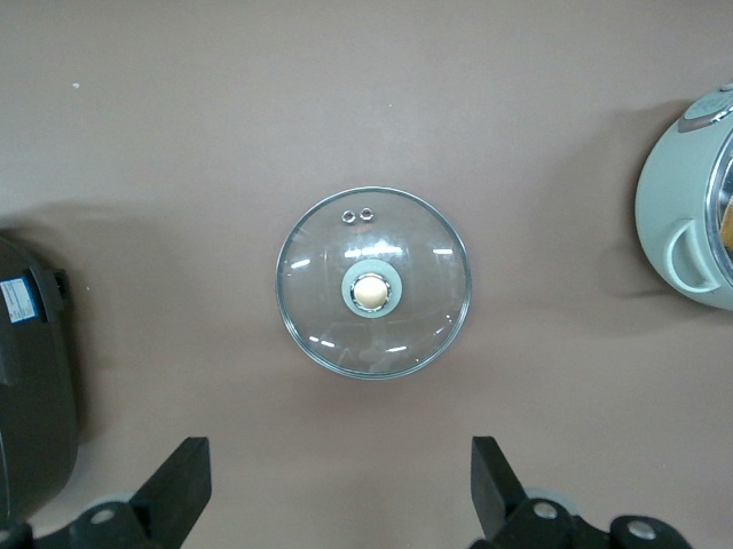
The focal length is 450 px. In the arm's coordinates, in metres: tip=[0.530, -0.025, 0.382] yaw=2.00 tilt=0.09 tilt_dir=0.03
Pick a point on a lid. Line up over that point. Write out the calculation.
Lid: pixel (375, 275)
Going straight down, the gripper lands at: (371, 286)
Error right in the image ~ 0.005 m
Error up in the image ~ 0.010 m
Image right, in the arm's axes = (cos(yaw), sin(yaw)) = (cos(2.00), sin(2.00)) = (-0.416, 0.909)
Image up, in the arm's axes = (-sin(yaw), cos(yaw)) = (-0.909, -0.416)
Move = error right * image right + error up * image up = 0.005 * (-0.416, 0.909) + 0.010 * (-0.909, -0.416) = (-0.011, 0.000) m
Goal = tip + move = (0.530, -0.025) + (-0.011, 0.000) = (0.519, -0.025) m
Distance to move = sqrt((-0.011)**2 + 0.000**2) = 0.011 m
Lined up to begin with (within 0.02 m)? 0.011 < 0.02, so yes
